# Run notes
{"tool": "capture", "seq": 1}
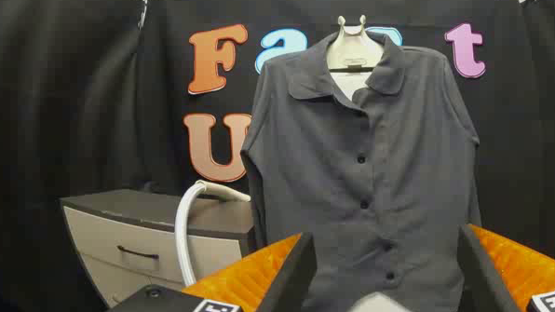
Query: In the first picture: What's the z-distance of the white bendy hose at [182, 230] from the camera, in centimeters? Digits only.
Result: 60.8
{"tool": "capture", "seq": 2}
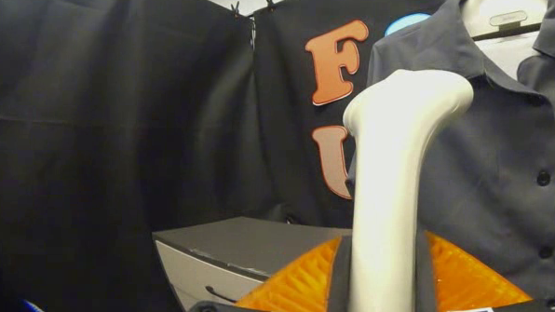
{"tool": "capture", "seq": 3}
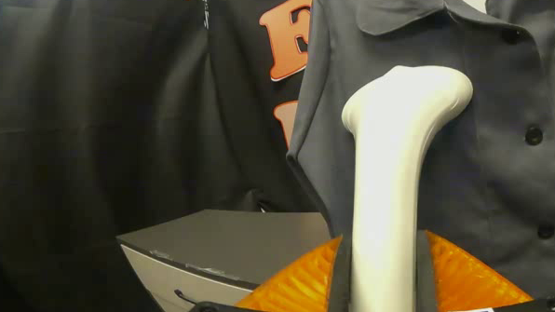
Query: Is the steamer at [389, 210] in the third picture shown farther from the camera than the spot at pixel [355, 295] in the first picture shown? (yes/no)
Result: No
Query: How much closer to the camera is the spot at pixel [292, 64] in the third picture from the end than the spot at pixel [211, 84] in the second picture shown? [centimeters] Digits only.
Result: 62.5
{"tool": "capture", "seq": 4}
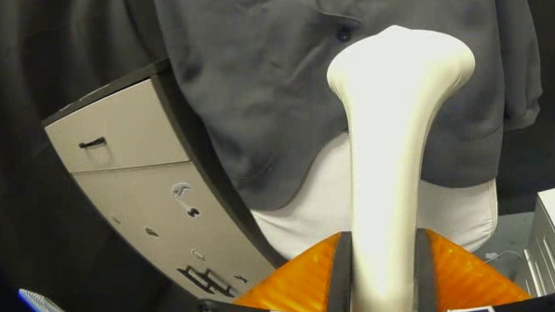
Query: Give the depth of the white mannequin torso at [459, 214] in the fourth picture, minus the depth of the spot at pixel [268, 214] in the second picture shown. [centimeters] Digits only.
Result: -103.5
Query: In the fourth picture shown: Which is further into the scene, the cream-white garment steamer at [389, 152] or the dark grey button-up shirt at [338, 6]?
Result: dark grey button-up shirt
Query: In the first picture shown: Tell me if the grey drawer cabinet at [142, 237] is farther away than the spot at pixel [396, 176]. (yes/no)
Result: Yes
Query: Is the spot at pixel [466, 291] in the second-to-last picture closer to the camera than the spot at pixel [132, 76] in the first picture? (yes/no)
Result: Yes
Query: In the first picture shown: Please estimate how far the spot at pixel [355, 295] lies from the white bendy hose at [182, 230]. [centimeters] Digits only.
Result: 37.2
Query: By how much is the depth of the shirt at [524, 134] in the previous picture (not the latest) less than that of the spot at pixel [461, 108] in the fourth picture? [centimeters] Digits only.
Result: 8.2
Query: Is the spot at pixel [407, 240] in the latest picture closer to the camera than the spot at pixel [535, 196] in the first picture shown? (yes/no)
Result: Yes
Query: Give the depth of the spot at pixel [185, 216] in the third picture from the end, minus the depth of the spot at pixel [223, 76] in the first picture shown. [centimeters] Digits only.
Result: -25.6
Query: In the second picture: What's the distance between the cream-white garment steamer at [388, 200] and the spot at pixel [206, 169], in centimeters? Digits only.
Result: 111.6
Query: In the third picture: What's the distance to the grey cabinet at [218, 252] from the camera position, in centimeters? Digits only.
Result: 52.0
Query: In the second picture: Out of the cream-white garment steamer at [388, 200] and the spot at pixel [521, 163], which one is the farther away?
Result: spot at pixel [521, 163]
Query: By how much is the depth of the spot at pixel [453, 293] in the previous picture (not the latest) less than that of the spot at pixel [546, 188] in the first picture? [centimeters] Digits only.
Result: 92.9
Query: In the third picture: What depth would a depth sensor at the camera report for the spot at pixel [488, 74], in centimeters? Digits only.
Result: 19.4
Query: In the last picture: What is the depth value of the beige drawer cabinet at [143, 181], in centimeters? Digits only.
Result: 58.5
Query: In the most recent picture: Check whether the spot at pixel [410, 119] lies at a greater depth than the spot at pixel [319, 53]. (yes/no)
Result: No
